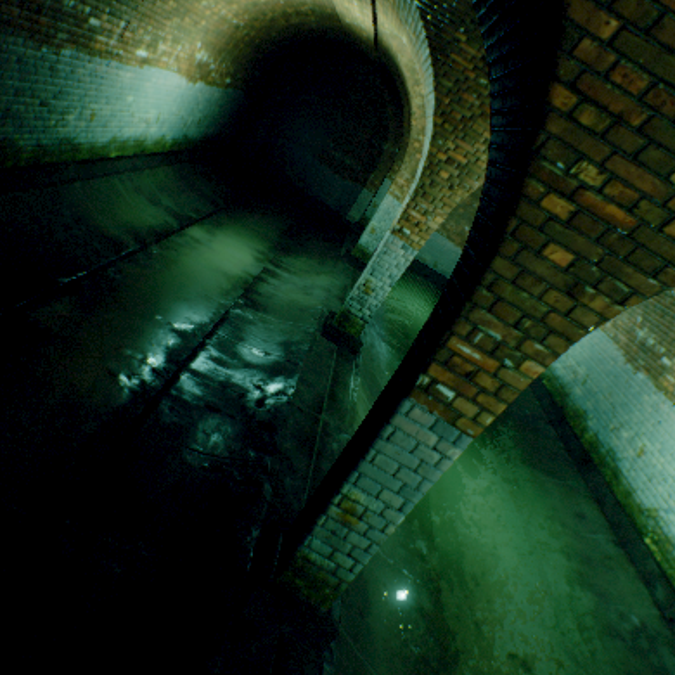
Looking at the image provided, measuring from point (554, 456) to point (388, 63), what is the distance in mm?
9540

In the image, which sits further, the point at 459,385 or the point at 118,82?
the point at 118,82

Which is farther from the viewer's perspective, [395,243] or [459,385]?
[395,243]

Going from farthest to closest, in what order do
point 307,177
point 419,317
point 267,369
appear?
1. point 307,177
2. point 419,317
3. point 267,369

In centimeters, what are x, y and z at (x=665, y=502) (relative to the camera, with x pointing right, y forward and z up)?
(442, 780, -222)

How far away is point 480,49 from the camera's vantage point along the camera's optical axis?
229 inches

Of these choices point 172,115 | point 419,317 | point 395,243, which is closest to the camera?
point 395,243

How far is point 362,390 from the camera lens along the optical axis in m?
7.60

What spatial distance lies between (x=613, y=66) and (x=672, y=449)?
765cm

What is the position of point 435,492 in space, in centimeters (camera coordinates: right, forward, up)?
(124, 728, -197)

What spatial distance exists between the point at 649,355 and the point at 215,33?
9.62 m

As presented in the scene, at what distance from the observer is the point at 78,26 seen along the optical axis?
625cm

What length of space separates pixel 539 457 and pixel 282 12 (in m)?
9.90

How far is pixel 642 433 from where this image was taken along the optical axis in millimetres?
8858

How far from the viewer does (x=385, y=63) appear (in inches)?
549

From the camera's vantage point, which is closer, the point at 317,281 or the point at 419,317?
the point at 317,281

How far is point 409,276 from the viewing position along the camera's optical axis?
18185 mm

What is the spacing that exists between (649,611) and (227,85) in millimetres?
12719

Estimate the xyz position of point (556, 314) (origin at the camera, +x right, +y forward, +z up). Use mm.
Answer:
(1065, 2758, 122)

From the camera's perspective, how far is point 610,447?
9.38 metres

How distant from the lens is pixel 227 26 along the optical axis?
10.2 m

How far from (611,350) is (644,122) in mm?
9512

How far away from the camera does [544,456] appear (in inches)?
388
